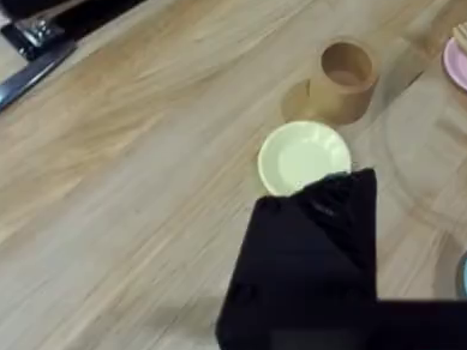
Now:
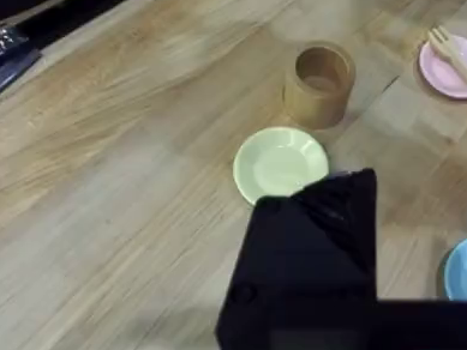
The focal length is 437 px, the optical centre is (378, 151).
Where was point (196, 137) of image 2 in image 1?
[222, 129]
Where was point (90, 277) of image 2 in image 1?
[121, 263]
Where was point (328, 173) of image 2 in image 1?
[351, 168]
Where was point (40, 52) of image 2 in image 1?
[76, 43]
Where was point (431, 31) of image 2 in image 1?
[457, 28]
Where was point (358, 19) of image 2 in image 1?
[383, 14]
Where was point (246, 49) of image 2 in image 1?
[272, 43]
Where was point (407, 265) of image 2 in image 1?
[427, 262]
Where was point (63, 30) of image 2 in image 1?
[96, 22]
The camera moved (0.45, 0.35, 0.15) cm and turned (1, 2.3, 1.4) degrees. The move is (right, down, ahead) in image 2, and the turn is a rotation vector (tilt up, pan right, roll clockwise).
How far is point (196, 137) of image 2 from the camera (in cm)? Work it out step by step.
In image 1: (222, 129)
Lens distortion: small
With the camera's turn undone = (222, 129) rotated by (-1, -2.3, -1.4) degrees = (202, 140)
Disparity in x = 202 − 196 = 6 px, too small to triangulate
Estimated depth ≈ 38.1 cm
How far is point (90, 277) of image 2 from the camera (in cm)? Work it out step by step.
In image 1: (121, 263)
Lens distortion: small
With the camera's turn undone = (121, 263) rotated by (-1, -2.3, -1.4) degrees = (99, 281)
Disparity in x = 99 − 90 = 9 px, too small to triangulate
Estimated depth ≈ 32.0 cm
